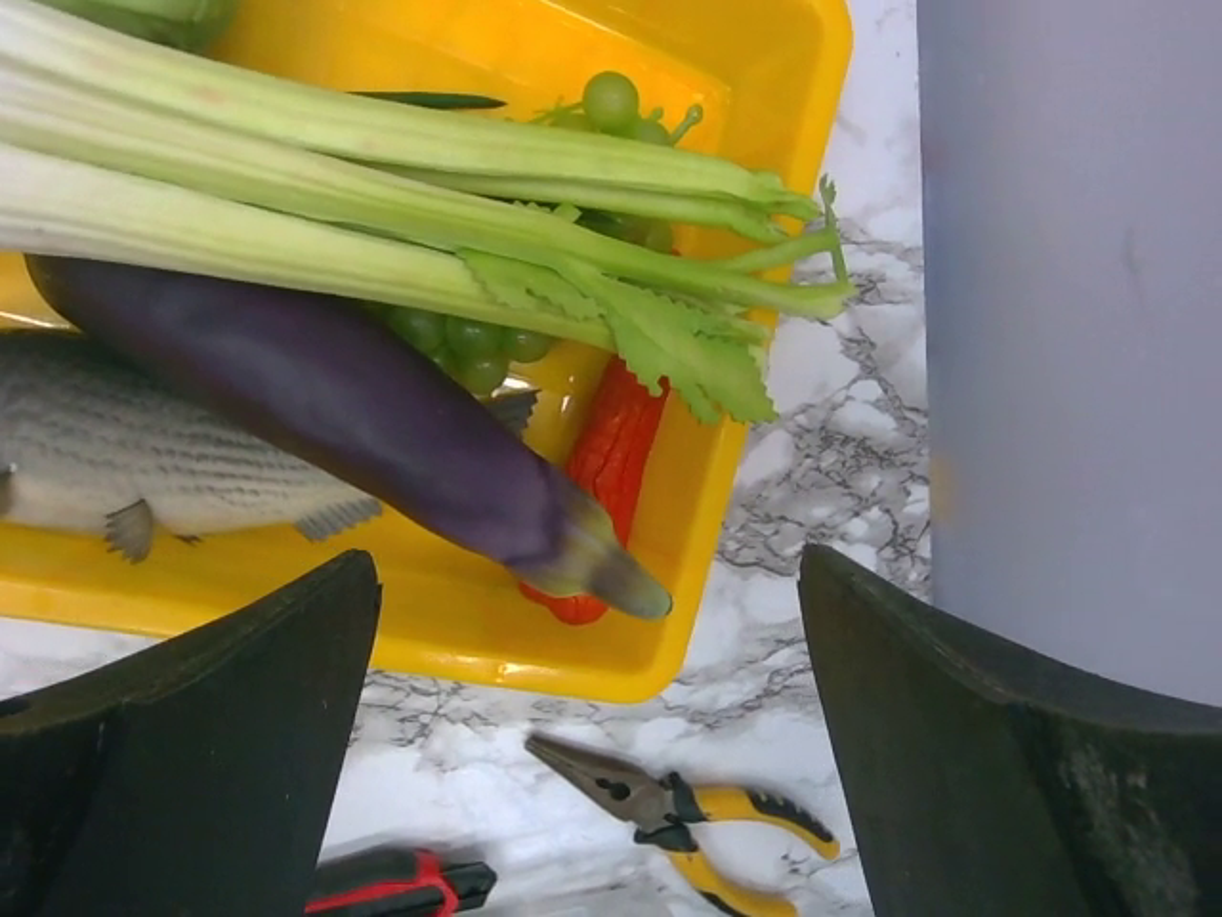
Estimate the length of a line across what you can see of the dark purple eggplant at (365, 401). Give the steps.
Real size ~ 4.2 cm
Edge pixels: (328, 471), (400, 338)
Apparent size = sqrt((400 - 328)**2 + (471 - 338)**2) = 151 px
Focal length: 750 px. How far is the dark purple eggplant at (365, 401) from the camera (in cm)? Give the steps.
Distance from the camera = focal length * real size / apparent size = 750 * 4.2 / 151 = 20.9 cm
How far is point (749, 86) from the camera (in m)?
0.276
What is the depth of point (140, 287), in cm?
19.3
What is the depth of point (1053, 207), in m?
0.314
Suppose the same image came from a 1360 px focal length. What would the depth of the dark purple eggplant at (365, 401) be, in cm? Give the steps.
Distance from the camera = focal length * real size / apparent size = 1360 * 4.2 / 151 = 37.8 cm
